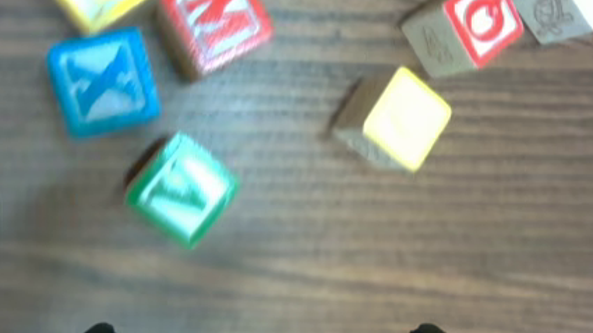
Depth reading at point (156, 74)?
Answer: 17.7 centimetres
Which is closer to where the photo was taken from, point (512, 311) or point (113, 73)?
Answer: point (113, 73)
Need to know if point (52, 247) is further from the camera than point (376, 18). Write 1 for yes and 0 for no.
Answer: 0
